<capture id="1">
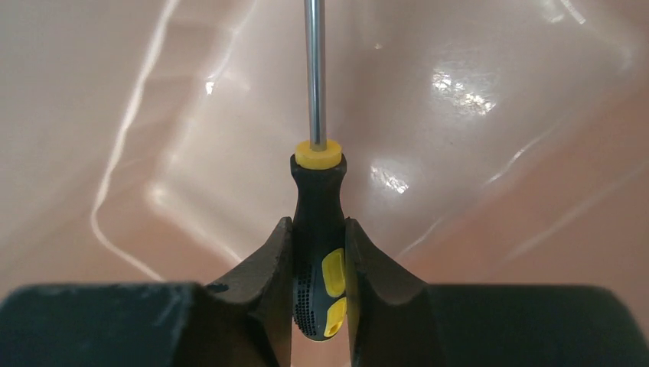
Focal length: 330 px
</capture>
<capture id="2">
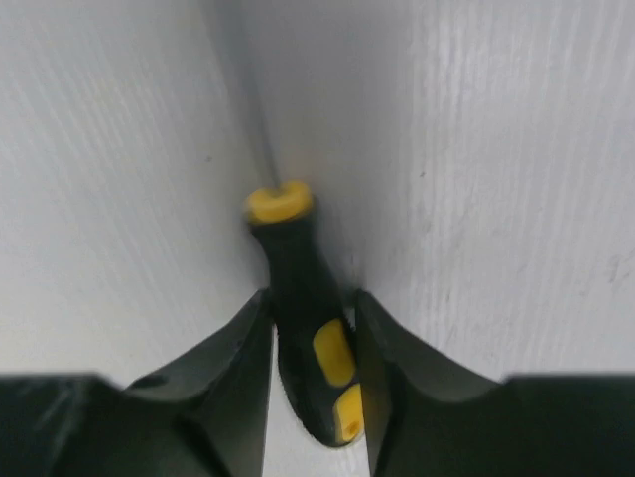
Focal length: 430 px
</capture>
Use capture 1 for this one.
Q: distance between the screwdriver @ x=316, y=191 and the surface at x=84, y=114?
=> Roughly 100 millimeters.
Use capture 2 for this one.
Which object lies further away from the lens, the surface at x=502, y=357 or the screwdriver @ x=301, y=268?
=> The surface at x=502, y=357.
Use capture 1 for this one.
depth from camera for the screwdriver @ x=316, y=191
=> Roughly 125 millimeters.
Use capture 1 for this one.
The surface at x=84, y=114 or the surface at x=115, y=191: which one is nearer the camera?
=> The surface at x=84, y=114.
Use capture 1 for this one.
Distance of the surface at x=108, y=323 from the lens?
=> Roughly 32 millimeters.
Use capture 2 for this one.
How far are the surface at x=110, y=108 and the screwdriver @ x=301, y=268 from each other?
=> Roughly 70 millimeters.
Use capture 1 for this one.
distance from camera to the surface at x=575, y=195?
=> Roughly 139 millimeters.
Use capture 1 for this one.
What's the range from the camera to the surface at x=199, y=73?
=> Roughly 173 millimeters.
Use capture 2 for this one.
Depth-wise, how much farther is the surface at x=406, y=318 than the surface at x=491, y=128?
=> Roughly 40 millimeters.
